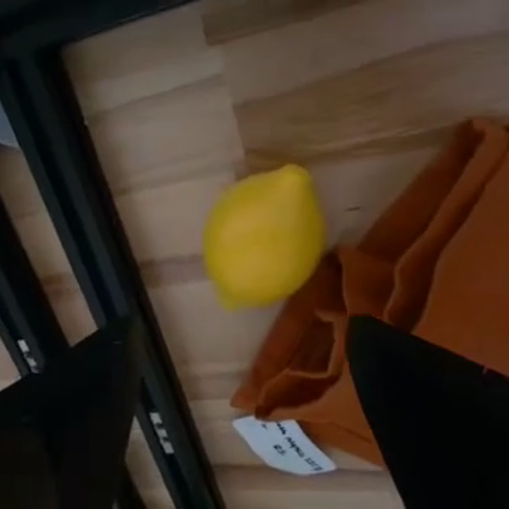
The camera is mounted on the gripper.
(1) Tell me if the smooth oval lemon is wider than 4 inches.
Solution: no
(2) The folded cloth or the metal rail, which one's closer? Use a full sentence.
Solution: Between the metal rail and the folded cloth, the lens is nearest to the folded cloth.
